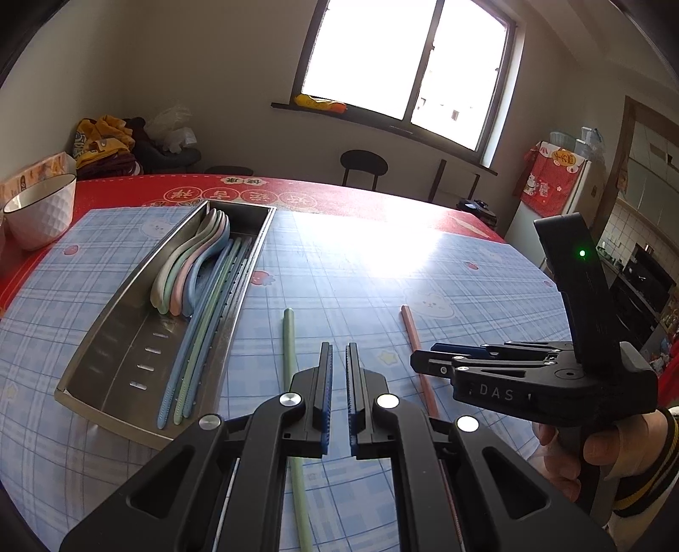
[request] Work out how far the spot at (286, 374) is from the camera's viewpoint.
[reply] 0.171 m
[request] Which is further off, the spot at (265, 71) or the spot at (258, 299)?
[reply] The spot at (265, 71)
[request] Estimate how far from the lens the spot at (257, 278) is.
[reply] 0.251 m
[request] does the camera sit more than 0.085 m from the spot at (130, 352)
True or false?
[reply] True
